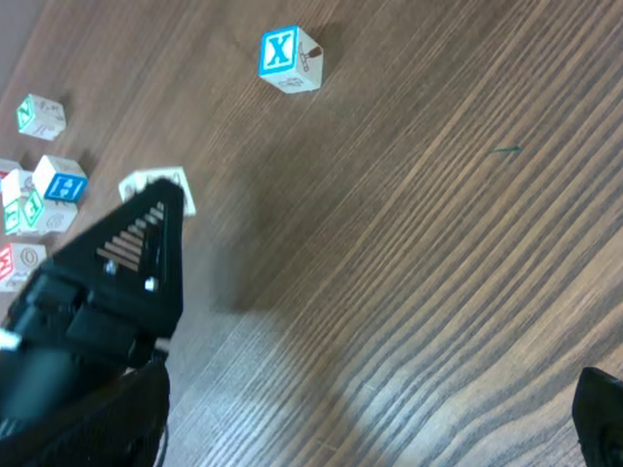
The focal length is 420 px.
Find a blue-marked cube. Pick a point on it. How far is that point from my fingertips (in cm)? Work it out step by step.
Where the fingertips would meet: pixel (370, 387), depth ≈ 9.5 cm
Blue-marked cube: pixel (59, 177), depth ≈ 38.3 cm
Forward = object depth − fingertip depth = 38.3 − 9.5 = 28.8 cm
Right of the fingertips ≈ -28.6 cm
Down from the fingertips ≈ -8.6 cm
Distance = √(forward² + right² + down²) = √(28.8² + (-28.6)² + (-8.6)²) = 41.5 cm
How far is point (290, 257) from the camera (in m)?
0.284
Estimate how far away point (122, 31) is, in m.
0.400
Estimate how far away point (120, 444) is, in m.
0.078
